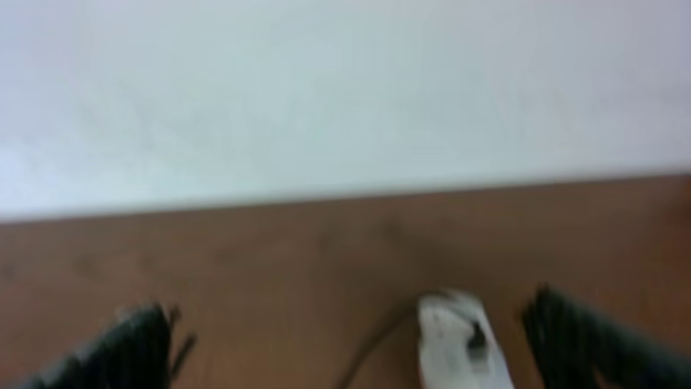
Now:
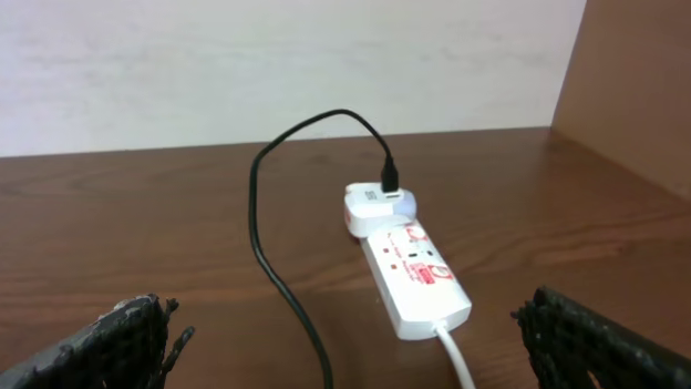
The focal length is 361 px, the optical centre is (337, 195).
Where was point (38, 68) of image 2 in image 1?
[96, 137]
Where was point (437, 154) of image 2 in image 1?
[530, 222]
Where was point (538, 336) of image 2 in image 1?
on the gripper
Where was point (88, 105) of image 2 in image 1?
[147, 167]
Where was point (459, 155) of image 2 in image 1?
[557, 225]
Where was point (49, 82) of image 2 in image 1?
[108, 149]
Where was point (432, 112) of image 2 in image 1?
[527, 158]
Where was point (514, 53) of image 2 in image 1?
[653, 89]
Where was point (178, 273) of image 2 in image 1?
out of view
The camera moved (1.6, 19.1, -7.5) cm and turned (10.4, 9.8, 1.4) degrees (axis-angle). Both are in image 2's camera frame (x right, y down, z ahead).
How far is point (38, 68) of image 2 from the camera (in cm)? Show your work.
Match in image 1: (96, 137)
Lens distortion: small
Corrected for the turn = (96, 137) rotated by (-10.4, -9.8, -1.4) degrees = (-3, 207)
Shift in y = 207 - 68 = 139 px
Pixels from centre = 207 - 195 = 12 px
Depth = (focal length × move down - pixels from centre × move ahead) / shift = (361 × 19.1 - 12 × (-7.5)) / 139 = (6895.1 - (-90)) / 139 = 6985.1 / 139 = 50.3 cm
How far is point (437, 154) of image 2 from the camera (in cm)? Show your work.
Match in image 1: (530, 222)
Lens distortion: small
Corrected for the turn = (530, 222) rotated by (-10.4, -9.8, -1.4) degrees = (462, 281)
Shift in y = 281 - 154 = 127 px
Pixels from centre = 281 - 195 = 86 px
Depth = (focal length × move down - pixels from centre × move ahead) / shift = (361 × 19.1 - 86 × (-7.5)) / 127 = (6895.1 - (-645)) / 127 = 7540.1 / 127 = 59.4 cm
